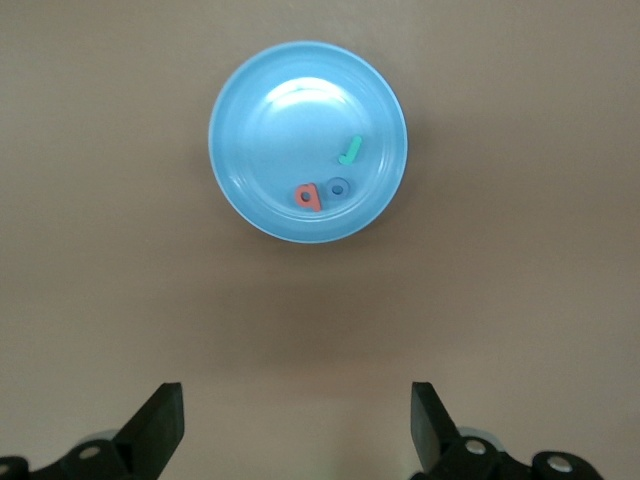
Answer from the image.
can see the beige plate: N
larger camera distance the spot at pixel (623,265) or the spot at pixel (453,464): The spot at pixel (623,265)
